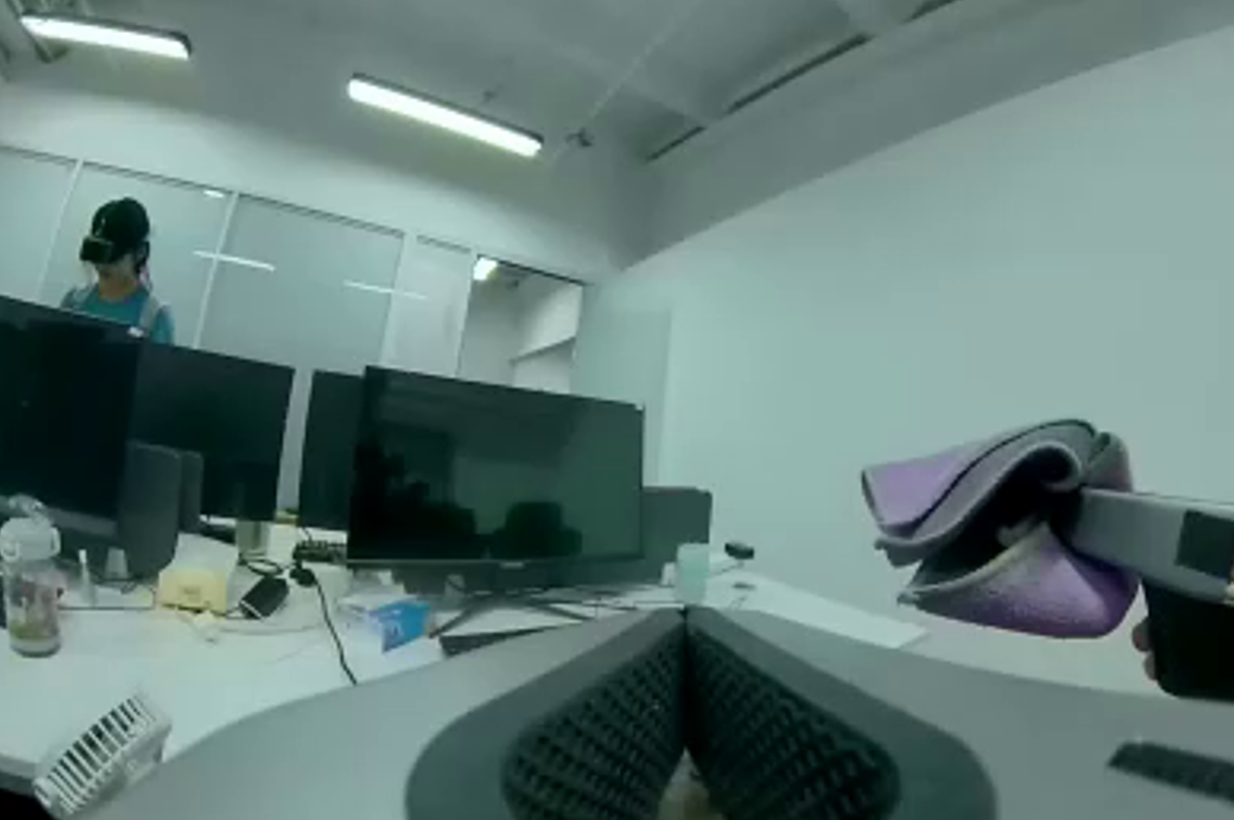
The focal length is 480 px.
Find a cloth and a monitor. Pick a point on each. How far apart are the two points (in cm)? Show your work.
Cloth: at (1019, 570), depth ≈ 16.4 cm
Monitor: at (469, 468), depth ≈ 91.0 cm
Offset in the image plane ≈ 58.2 cm
Depth offset = 91.0 − 16.4 = 74.6 cm
Distance = √(offset in the image plane² + depth offset²) = √(58.2² + 74.6²) = 94.6 cm
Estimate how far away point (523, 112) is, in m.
3.537
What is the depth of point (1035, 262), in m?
1.574
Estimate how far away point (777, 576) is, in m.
2.213
